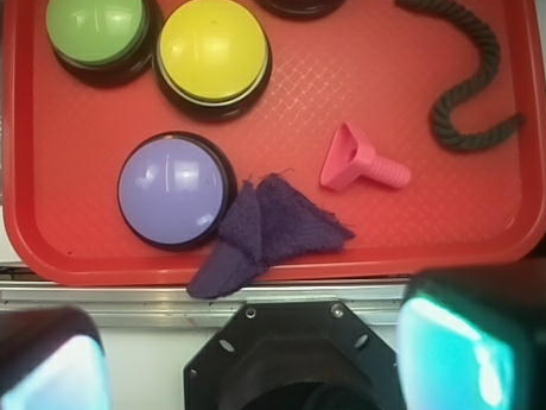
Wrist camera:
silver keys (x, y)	No silver keys in this image
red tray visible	Yes
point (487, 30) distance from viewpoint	29 cm
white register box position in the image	No white register box in this image
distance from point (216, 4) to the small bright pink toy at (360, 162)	14 cm
